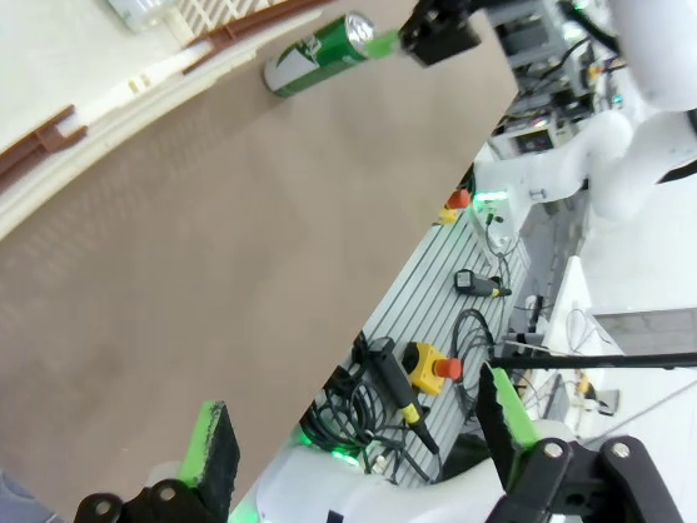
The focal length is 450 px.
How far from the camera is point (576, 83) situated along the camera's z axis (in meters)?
2.135

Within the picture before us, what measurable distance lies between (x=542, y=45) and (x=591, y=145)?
177.8 centimetres

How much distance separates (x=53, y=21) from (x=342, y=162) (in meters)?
0.373

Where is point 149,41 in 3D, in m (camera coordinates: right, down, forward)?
(-0.190, -0.214, 0.375)

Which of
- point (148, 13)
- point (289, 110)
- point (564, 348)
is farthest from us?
point (564, 348)

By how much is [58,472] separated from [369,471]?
471 millimetres

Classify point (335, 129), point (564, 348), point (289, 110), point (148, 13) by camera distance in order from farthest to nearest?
point (564, 348)
point (335, 129)
point (289, 110)
point (148, 13)

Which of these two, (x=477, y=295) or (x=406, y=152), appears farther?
(x=477, y=295)

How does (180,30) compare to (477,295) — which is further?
(477,295)

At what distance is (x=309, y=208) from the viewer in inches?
20.40

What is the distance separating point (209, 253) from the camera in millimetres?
421

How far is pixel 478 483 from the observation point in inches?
17.51

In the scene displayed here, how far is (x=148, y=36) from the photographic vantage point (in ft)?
1.226

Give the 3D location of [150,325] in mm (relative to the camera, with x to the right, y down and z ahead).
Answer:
(-174, 57, 373)

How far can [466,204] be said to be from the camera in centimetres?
85.9

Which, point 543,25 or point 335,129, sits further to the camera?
point 543,25

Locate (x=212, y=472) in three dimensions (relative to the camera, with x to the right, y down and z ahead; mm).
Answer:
(-35, 55, 105)

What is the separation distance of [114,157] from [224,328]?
193 mm

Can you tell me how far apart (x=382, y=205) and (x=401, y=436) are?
17.41 inches

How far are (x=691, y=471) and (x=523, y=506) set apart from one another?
215.5 cm

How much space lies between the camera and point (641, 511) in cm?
6.8

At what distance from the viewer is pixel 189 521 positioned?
0.082 m

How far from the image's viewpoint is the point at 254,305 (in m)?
0.455
